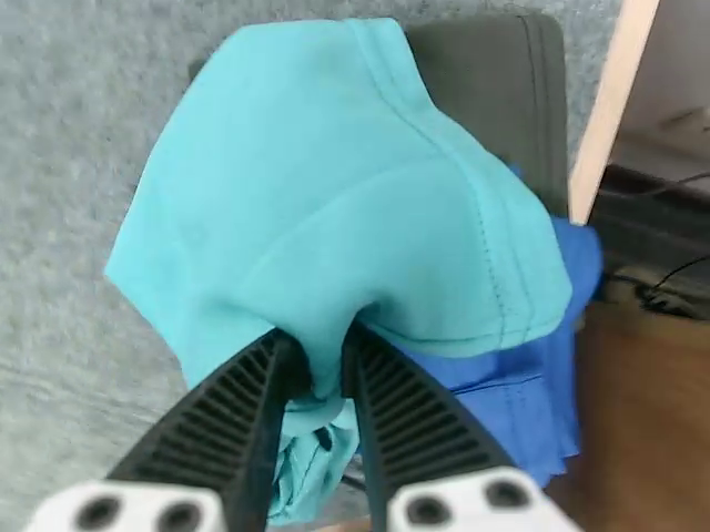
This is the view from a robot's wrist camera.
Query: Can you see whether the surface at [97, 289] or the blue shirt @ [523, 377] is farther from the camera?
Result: My answer is the surface at [97, 289].
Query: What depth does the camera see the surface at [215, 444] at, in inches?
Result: About 3.5 in.
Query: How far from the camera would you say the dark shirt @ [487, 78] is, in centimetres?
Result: Roughly 23.4 cm.
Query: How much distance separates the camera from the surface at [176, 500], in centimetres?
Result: Looks like 7.5 cm.
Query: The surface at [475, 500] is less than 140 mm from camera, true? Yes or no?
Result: Yes
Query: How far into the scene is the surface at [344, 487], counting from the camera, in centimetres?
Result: Somewhere near 26.1 cm.
